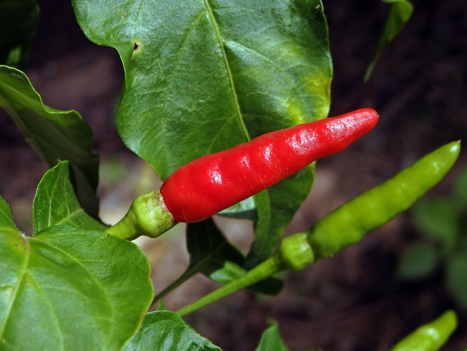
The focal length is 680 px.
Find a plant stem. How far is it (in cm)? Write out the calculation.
Location: (237, 284)
Endpoints: (177, 314), (280, 261)
Apparent size = √((280 - 177)² + (314 - 261)²) = 116 px
True size ≈ 2.2 cm
Distance from the camera = focal length × true size / apparent size = 680 × 2.2 / 116 = 12.9 cm
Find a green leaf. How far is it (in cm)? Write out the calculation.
Location: (215, 259)
Endpoints: (186, 246), (281, 288)
Apparent size = √((281 - 186)² + (288 - 246)²) = 104 px
True size ≈ 2.2 cm
Distance from the camera = focal length × true size / apparent size = 680 × 2.2 / 104 = 14.4 cm
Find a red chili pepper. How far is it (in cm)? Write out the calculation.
Location: (257, 164)
Endpoints: (165, 204), (376, 114)
Apparent size = √((376 - 165)² + (204 - 114)²) = 229 px
True size ≈ 3.8 cm
Distance from the camera = focal length × true size / apparent size = 680 × 3.8 / 229 = 11.3 cm
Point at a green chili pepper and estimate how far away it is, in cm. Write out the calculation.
Location: (347, 220)
Endpoints: (179, 314), (459, 148)
Apparent size = √((459 - 179)² + (314 - 148)²) = 326 px
True size ≈ 6.1 cm
Distance from the camera = focal length × true size / apparent size = 680 × 6.1 / 326 = 12.7 cm
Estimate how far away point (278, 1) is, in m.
0.11
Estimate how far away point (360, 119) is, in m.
0.11
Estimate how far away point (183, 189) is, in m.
0.11
